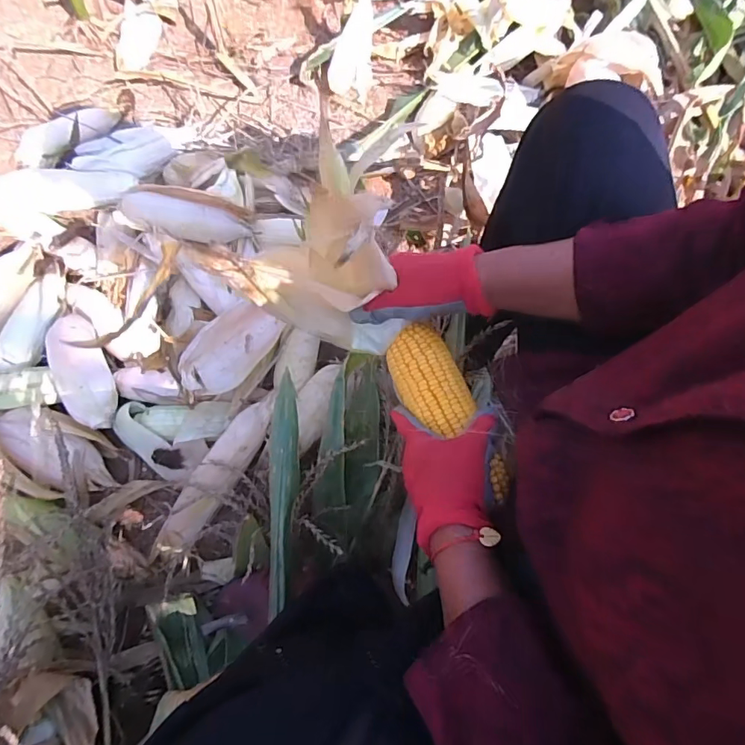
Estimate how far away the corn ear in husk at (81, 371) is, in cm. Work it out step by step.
Opposite edges: (59, 317), (103, 429)
True size ≈ 17.5 cm
Apparent size = sqrt((103 - 59)^2 + (429 - 317)^2) = 120 px
Focal length ≈ 470 px
Depth = focal length * true size / apparent size = 470 * 17.5 / 120 = 68.5 cm
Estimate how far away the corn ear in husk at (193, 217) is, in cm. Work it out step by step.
Opposite edges: (117, 204), (250, 226)
True size ≈ 21.3 cm
Apparent size = sqrt((250 - 117)^2 + (226 - 204)^2) = 135 px
Depth = focal length * true size / apparent size = 470 * 21.3 / 135 = 74.2 cm
